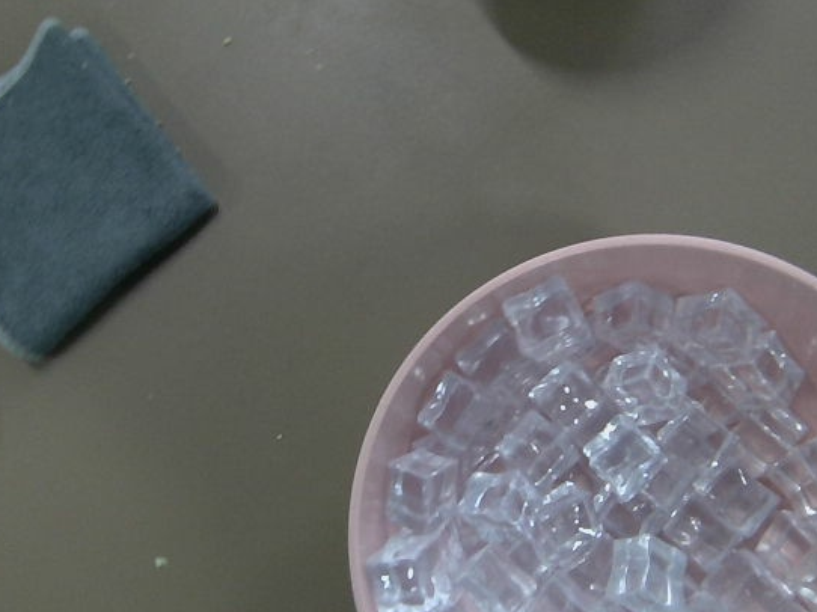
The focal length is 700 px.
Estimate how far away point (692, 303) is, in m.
0.263
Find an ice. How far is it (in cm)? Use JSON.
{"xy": [647, 575], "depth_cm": 26.4}
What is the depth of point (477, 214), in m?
0.335
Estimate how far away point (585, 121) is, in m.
0.333
